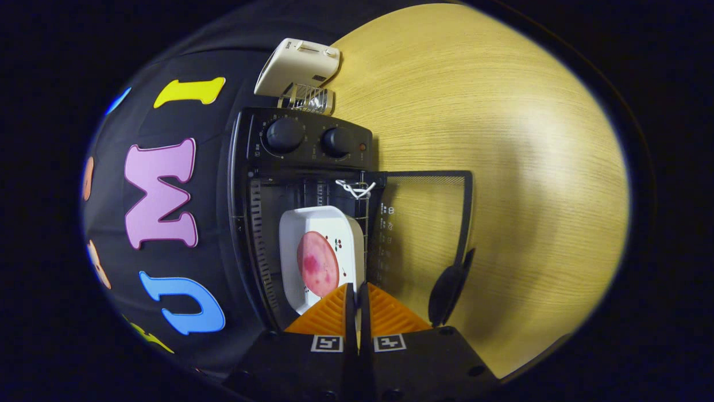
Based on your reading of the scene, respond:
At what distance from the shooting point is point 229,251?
1.596 ft

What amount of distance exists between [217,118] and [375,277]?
684mm

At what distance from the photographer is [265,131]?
5.98 inches

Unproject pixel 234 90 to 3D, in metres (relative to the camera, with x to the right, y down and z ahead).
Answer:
(-0.434, -0.459, 0.446)

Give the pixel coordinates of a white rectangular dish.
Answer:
[311,225]

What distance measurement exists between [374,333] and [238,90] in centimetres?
79.1

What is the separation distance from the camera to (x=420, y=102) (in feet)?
0.65

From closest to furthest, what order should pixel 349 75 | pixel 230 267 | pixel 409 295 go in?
pixel 409 295
pixel 349 75
pixel 230 267

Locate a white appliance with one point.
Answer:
(296, 64)

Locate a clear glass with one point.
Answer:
(308, 99)

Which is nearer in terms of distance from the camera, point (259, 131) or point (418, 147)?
point (259, 131)

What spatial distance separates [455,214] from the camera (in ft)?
0.60

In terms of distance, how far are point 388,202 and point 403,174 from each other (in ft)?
0.22

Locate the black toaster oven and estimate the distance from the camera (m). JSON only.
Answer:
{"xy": [308, 142], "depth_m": 0.182}

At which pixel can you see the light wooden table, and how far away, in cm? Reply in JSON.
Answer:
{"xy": [503, 138], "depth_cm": 13.7}

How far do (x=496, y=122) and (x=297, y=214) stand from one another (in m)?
0.26

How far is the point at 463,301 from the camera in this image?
0.579ft

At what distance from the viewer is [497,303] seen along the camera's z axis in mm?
141

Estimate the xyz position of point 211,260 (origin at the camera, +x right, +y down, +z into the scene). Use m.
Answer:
(-0.470, 0.212, 0.443)

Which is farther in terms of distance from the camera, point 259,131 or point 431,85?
point 431,85

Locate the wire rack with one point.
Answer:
(356,190)

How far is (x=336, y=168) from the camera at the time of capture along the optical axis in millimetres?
211

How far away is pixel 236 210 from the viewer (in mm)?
145
